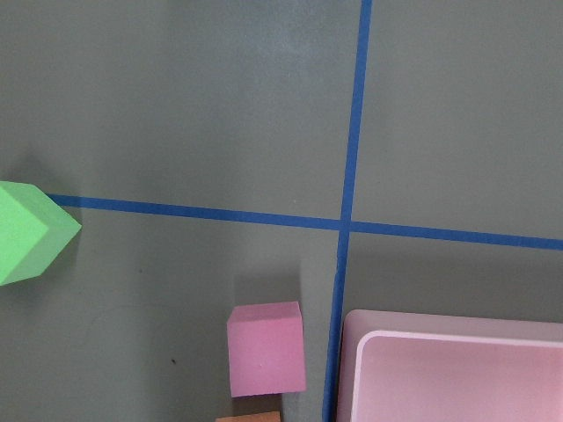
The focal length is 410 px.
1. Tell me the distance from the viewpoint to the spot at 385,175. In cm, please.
Around 38.6cm.
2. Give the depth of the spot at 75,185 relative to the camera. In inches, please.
Around 14.9in.
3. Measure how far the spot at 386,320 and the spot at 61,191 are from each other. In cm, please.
About 31.3cm, straight-line.
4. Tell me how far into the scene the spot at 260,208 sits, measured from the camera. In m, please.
The depth is 0.383m.
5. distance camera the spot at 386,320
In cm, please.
The spot at 386,320 sits about 32.7cm away.
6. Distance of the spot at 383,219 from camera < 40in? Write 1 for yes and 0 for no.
1
